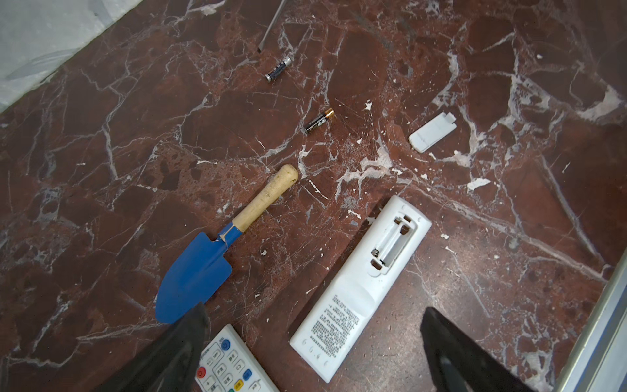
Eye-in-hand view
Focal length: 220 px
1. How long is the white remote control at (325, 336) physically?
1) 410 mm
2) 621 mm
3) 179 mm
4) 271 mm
3
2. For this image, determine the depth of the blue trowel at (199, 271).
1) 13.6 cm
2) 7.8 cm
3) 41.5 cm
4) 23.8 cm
4
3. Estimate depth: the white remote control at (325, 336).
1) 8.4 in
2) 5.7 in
1
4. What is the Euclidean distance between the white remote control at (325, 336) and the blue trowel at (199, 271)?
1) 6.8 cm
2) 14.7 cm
2
